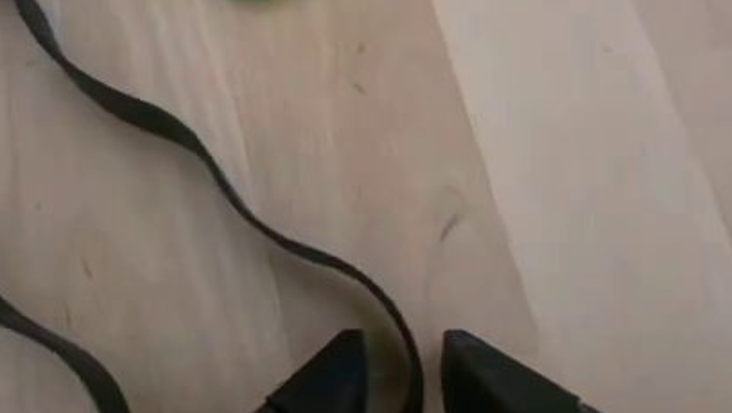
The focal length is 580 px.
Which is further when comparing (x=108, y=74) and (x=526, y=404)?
(x=108, y=74)

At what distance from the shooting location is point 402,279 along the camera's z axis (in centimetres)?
11.2

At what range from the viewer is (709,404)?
0.367 feet

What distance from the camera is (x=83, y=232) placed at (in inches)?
4.34

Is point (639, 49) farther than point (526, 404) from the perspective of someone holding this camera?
Yes

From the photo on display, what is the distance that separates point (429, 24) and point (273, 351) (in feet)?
0.259

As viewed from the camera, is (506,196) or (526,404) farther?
(506,196)

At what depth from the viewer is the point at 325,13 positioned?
5.16 inches

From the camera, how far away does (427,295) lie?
0.112 metres

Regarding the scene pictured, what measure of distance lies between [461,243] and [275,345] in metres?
0.041

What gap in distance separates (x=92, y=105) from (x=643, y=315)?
119 mm

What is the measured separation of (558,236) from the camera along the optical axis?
120mm

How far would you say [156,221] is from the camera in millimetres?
112

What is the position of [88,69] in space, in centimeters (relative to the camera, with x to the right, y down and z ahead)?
(-5.8, -2.9, 12.2)

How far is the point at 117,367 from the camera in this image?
103mm

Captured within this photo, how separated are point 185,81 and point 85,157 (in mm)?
26

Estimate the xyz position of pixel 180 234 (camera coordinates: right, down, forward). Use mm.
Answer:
(-36, 5, 112)
